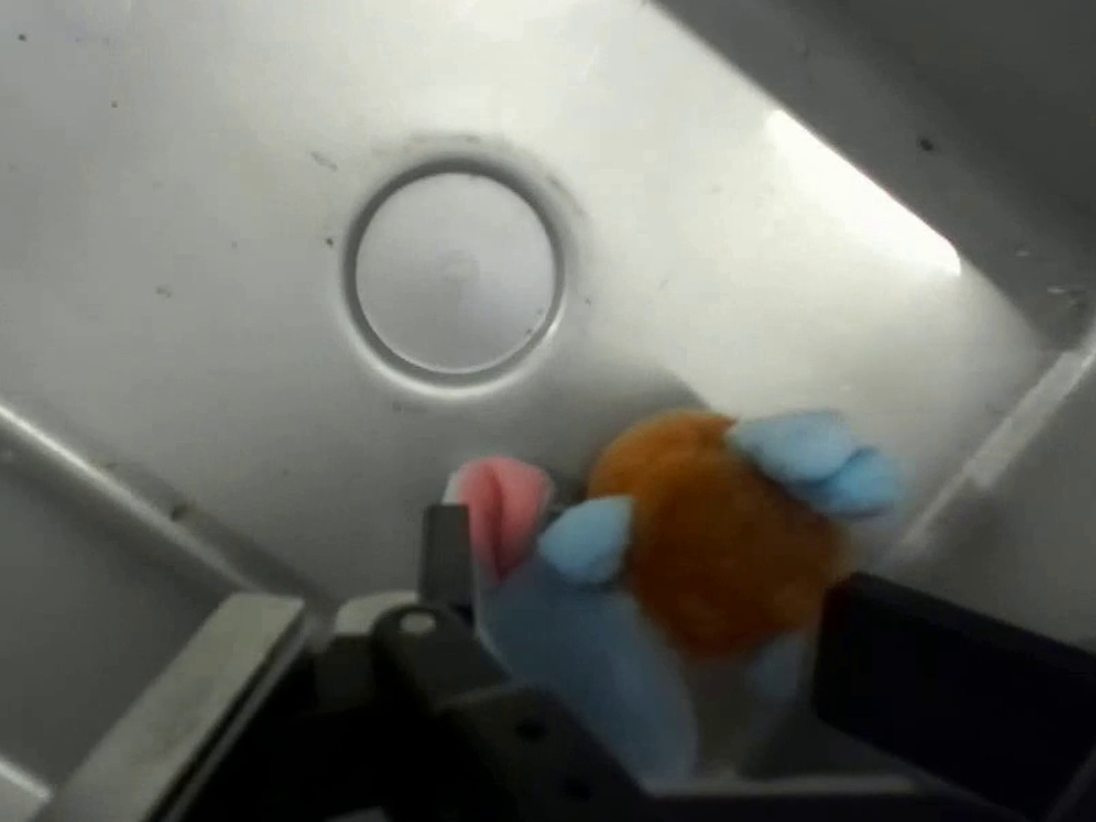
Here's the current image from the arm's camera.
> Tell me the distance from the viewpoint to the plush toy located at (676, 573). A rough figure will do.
16cm
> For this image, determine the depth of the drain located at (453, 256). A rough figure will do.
19cm
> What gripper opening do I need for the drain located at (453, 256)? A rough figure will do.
4cm
